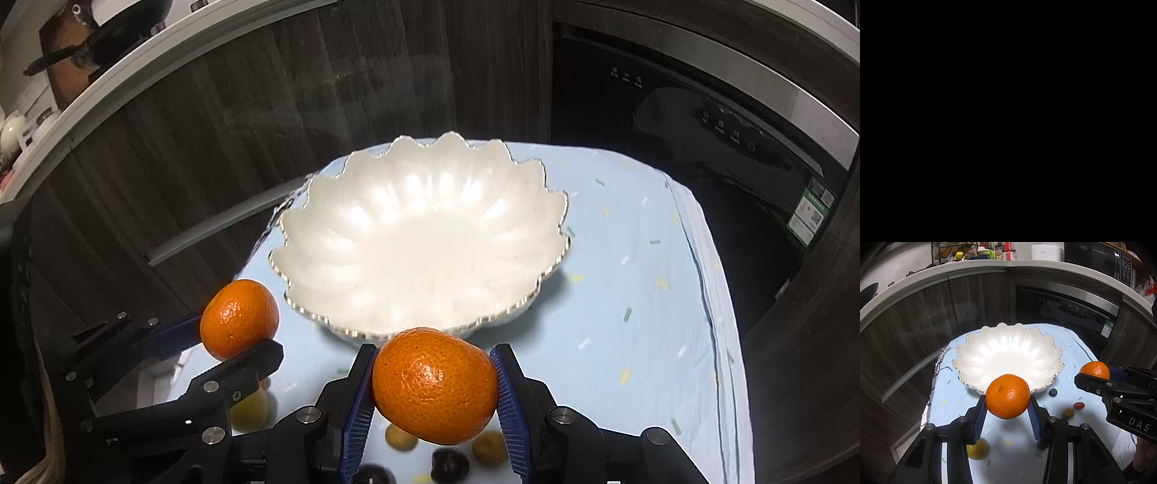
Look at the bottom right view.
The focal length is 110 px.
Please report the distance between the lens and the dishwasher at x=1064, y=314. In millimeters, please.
497 mm
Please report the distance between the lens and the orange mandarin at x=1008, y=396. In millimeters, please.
99 mm
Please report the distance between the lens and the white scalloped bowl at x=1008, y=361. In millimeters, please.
344 mm
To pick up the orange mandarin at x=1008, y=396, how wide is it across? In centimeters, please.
4.3 cm
